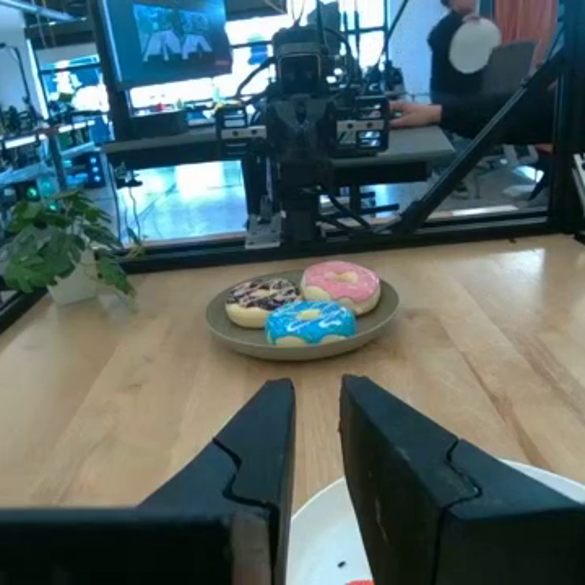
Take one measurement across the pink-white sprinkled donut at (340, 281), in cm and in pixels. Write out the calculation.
Real size ~ 7.9 cm
Opposite edges: (304, 273), (378, 296)
Size in pixels = sqrt((378 - 304)**2 + (296 - 273)**2) = 77 px
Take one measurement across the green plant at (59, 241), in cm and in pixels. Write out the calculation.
Real size ~ 11.9 cm
Opposite edges: (13, 240), (118, 243)
Size in pixels = sqrt((118 - 13)**2 + (243 - 240)**2) = 105 px
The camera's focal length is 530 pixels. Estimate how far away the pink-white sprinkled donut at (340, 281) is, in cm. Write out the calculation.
Distance from the camera = focal length * real size / size in pixels = 530 * 7.9 / 77 = 54.4 cm
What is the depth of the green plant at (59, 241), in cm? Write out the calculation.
Distance from the camera = focal length * real size / size in pixels = 530 * 11.9 / 105 = 60.1 cm
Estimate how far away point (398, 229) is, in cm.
71.1
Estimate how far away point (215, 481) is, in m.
0.063
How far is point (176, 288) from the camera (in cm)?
64.8
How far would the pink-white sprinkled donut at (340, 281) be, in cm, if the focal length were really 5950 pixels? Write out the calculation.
Distance from the camera = focal length * real size / size in pixels = 5950 * 7.9 / 77 = 610.5 cm
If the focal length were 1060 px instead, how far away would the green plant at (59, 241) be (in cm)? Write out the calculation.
Distance from the camera = focal length * real size / size in pixels = 1060 * 11.9 / 105 = 120.1 cm
